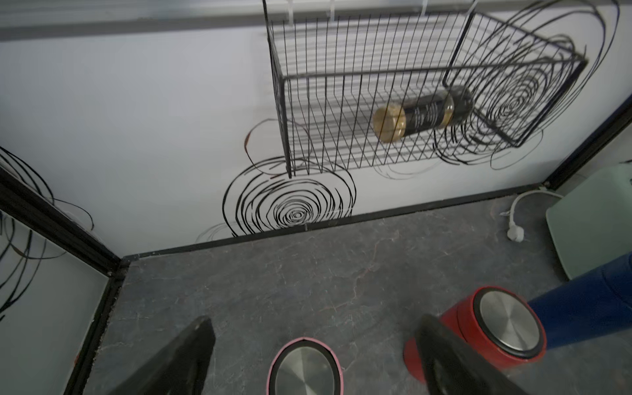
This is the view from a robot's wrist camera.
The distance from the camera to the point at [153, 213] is 452 millimeters.
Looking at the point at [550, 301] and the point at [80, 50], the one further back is the point at [550, 301].
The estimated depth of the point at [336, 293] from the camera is 445 millimeters.
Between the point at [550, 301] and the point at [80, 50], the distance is 700 millimeters.
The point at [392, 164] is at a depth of 502 millimeters.
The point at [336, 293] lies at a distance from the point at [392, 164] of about 289 millimeters.
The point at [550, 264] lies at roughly 484 millimeters from the camera.
